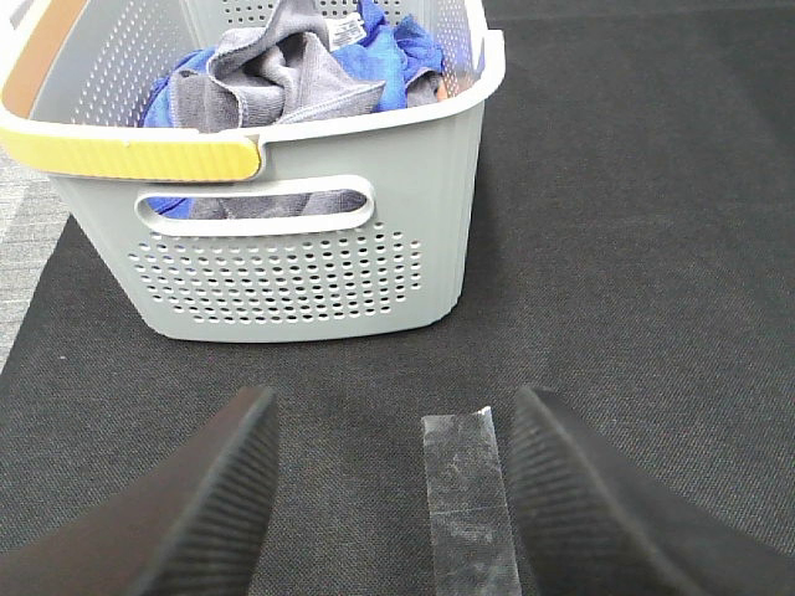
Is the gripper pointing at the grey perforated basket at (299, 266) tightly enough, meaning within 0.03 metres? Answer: no
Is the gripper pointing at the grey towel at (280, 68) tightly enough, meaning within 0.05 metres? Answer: no
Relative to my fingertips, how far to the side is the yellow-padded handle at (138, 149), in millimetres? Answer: left: 115 millimetres
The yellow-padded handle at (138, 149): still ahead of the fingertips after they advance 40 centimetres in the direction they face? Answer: no
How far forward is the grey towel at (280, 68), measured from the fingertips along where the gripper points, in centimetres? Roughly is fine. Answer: 32 centimetres
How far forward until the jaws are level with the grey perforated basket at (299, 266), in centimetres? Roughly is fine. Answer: 23 centimetres
